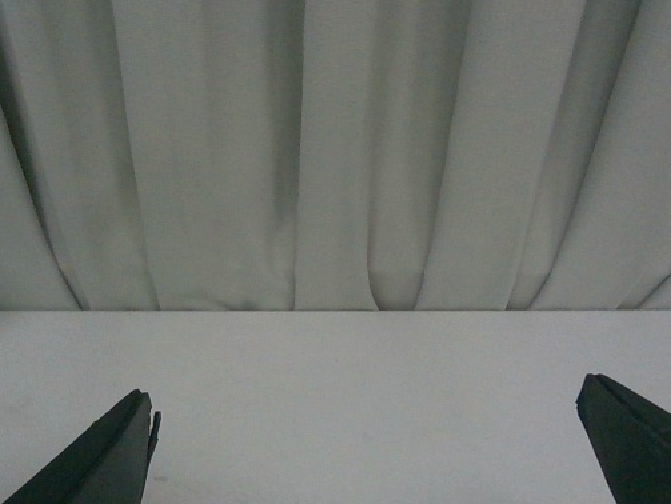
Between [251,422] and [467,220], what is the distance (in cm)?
25.8

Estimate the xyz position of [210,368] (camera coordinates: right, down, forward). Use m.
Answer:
(-0.117, 0.109, 0.485)

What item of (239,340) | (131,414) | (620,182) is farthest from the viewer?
(239,340)

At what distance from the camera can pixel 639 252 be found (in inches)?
20.45

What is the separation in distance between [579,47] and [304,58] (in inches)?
8.49

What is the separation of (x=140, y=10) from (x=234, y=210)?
17.6 centimetres

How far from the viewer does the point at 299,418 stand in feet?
1.43

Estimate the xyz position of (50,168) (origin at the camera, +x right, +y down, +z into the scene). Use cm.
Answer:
(-24.4, -7.1, 44.0)

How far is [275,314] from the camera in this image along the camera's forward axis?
565 millimetres

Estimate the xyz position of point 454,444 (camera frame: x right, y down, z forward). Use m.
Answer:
(0.093, 0.152, 0.418)

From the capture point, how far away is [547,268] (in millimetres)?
544

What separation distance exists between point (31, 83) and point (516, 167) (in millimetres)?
393

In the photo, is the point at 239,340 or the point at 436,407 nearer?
the point at 436,407

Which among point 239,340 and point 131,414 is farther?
point 239,340

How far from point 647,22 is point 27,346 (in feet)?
1.97

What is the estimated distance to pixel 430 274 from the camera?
0.53 metres

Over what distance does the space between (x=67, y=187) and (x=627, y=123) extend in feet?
1.55

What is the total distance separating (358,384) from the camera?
1.559 ft

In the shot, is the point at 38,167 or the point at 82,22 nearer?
the point at 82,22

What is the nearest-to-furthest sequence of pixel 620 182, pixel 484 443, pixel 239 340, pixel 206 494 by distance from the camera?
1. pixel 206 494
2. pixel 484 443
3. pixel 620 182
4. pixel 239 340

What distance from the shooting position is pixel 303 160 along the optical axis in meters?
0.44

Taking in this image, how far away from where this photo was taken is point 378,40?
1.333ft

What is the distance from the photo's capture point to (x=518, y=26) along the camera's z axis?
1.289 feet
